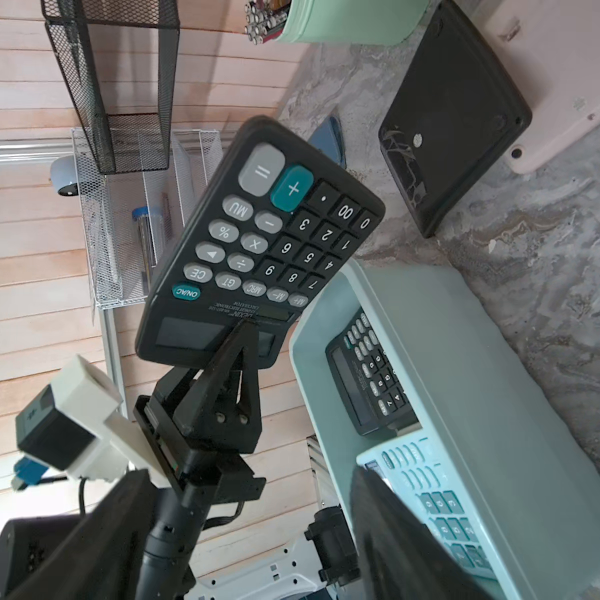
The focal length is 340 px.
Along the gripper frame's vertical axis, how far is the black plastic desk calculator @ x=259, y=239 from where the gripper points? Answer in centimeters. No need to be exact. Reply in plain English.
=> The up/down move of the end effector in its own frame that lines it up with the black plastic desk calculator @ x=259, y=239 is 3 centimeters up.
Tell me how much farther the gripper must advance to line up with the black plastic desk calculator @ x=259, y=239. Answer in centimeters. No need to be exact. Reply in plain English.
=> In the gripper's forward direction, the gap from the tips to the black plastic desk calculator @ x=259, y=239 measures 12 centimeters.
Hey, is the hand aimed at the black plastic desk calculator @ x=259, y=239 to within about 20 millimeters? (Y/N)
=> N
